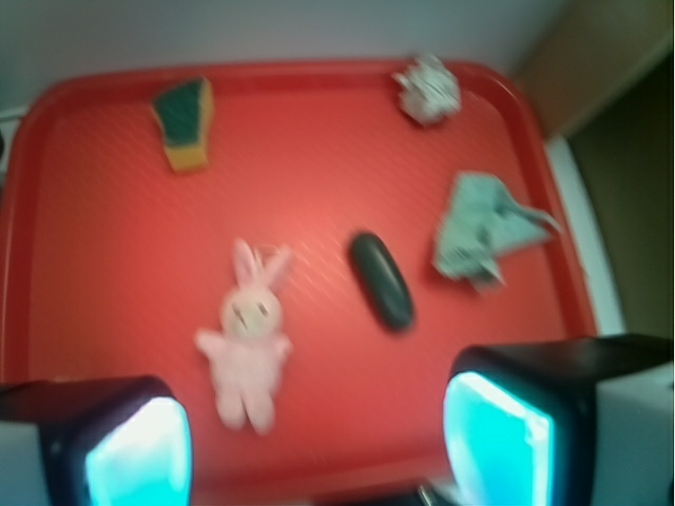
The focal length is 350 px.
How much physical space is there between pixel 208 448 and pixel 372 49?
0.339 m

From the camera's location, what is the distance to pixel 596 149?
11.48 inches

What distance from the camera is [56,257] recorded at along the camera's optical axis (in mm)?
249

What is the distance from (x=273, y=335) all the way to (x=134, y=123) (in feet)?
0.687

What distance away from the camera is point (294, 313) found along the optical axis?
0.833 feet

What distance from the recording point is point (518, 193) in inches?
11.59

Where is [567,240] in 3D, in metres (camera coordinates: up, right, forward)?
(0.014, 0.200, 0.270)

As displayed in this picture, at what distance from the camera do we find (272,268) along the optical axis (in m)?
0.240

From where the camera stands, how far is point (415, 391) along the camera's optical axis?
24.9 cm

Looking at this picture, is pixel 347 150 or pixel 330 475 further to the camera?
pixel 347 150

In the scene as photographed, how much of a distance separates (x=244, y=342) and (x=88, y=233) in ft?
0.503

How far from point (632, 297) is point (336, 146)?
285 millimetres

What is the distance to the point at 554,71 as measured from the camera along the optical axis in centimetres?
28.1

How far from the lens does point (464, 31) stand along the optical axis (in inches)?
11.10

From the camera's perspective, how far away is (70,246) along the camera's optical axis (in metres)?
0.251

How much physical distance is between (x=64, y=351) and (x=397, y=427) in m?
0.242

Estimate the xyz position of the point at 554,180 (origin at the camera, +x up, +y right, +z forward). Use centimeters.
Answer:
(6.6, 20.0, 28.7)

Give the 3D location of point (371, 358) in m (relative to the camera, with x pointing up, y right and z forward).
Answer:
(-0.073, 0.037, 0.252)

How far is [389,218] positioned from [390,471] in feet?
0.590
